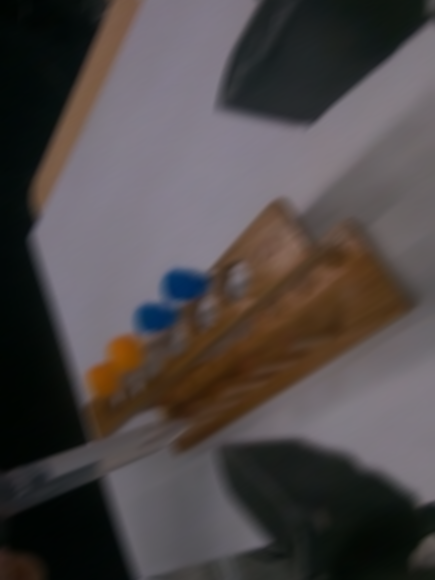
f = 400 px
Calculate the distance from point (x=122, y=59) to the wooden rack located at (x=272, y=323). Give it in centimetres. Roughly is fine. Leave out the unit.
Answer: 35
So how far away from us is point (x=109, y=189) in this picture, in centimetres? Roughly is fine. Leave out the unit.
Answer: 46
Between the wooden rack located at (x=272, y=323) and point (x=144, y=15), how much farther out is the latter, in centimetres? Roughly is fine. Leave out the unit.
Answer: 14
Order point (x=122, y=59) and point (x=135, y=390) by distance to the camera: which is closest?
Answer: point (x=135, y=390)
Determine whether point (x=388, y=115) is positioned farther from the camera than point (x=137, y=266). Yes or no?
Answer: No.
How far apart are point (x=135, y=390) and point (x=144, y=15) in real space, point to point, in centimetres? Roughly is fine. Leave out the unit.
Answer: 38
